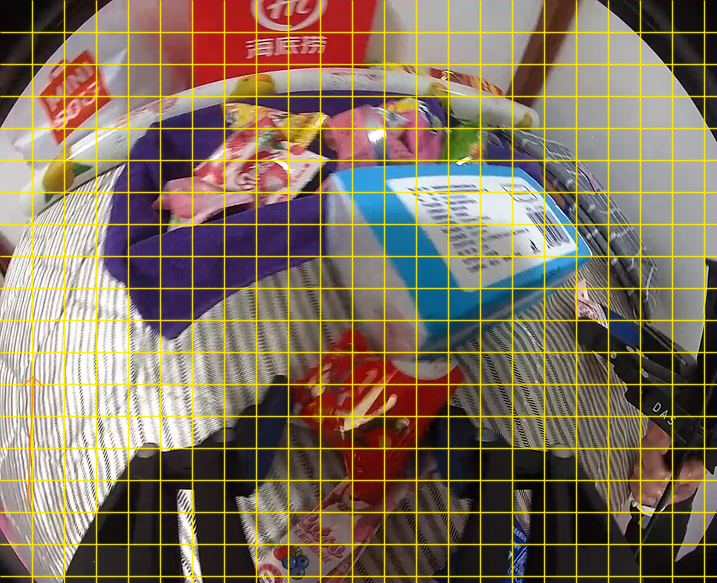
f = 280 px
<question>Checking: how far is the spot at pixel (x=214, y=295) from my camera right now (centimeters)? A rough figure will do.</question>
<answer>Estimated at 14 cm.</answer>
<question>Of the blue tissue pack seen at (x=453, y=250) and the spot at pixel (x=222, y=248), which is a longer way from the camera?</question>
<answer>The spot at pixel (x=222, y=248) lies farther out.</answer>
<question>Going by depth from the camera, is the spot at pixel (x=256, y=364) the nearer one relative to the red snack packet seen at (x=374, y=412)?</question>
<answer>No</answer>
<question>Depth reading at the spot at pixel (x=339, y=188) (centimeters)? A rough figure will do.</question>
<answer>That's 11 cm.</answer>
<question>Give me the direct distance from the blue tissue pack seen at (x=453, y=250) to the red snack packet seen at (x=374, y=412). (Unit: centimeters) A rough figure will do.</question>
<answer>My estimate is 7 cm.</answer>
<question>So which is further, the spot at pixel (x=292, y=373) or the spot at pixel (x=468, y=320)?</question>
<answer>It would be the spot at pixel (x=292, y=373).</answer>
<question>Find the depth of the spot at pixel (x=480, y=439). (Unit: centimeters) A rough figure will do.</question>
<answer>Close to 7 cm.</answer>
